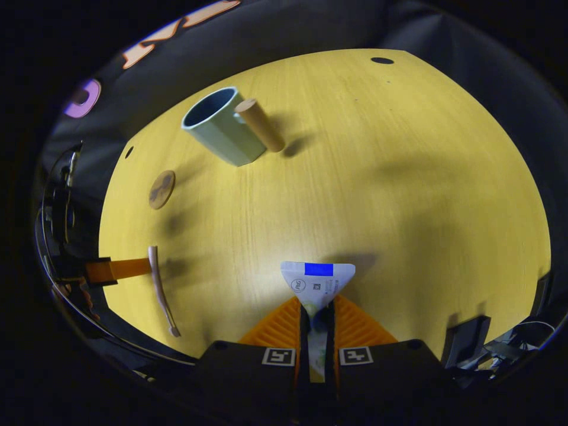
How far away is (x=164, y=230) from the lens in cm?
28.2

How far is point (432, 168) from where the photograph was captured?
16.3cm

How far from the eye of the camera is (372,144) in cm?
19.8

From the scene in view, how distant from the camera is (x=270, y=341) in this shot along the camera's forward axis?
0.261 feet

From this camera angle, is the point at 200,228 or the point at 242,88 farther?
the point at 242,88

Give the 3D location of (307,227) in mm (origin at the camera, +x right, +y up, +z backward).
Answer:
(24, -17, -197)

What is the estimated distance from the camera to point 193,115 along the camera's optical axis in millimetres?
196

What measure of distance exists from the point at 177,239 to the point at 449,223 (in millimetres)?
364

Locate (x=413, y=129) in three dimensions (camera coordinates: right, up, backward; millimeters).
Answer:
(163, 129, -183)

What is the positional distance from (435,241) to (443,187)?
7.1 centimetres

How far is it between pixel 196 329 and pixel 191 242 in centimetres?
15.0

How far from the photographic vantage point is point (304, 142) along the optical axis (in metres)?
0.232

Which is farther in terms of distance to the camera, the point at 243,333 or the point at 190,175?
the point at 190,175

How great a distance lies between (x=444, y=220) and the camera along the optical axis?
0.144 metres

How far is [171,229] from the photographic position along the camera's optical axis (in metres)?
0.276

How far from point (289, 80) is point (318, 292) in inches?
16.42

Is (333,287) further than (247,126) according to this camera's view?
No
